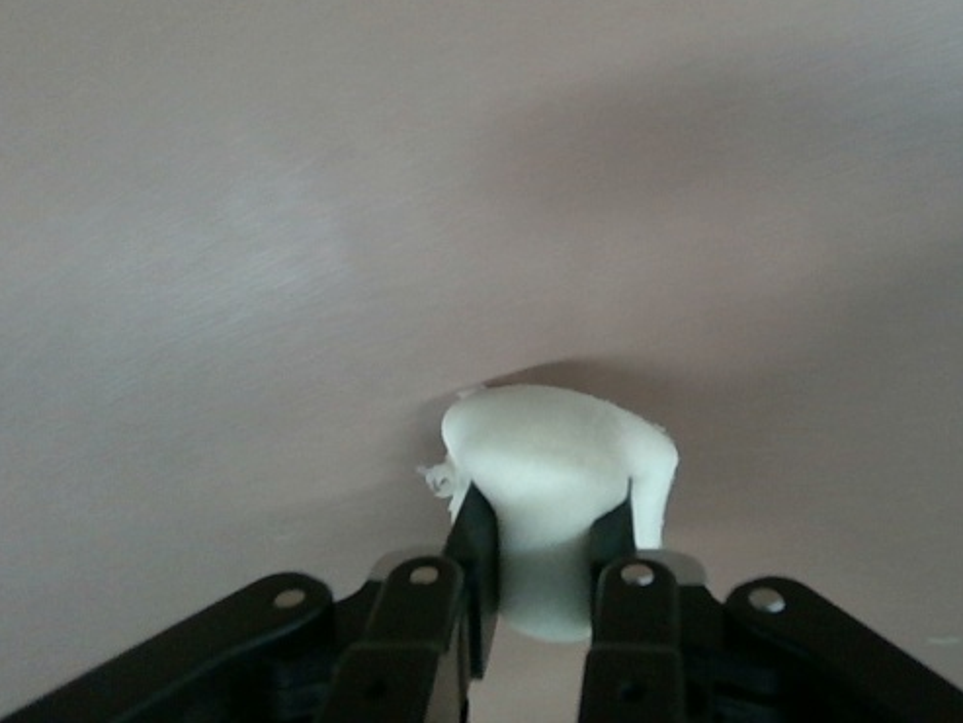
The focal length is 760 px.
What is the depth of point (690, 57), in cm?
17.5
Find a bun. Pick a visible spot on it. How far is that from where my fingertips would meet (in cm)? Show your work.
Where the fingertips would meet: at (548, 548), depth ≈ 16.4 cm
Bun: at (559, 485), depth ≈ 14.0 cm
Forward = object depth - fingertip depth = 14.0 - 16.4 = -2.4 cm
Right of the fingertips ≈ 0.4 cm
Down from the fingertips ≈ -2.1 cm
Distance = √(forward² + right² + down²) = √((-2.4)² + 0.4² + (-2.1)²) = 3.2 cm
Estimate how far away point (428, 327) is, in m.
0.179
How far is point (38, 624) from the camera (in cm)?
18.2
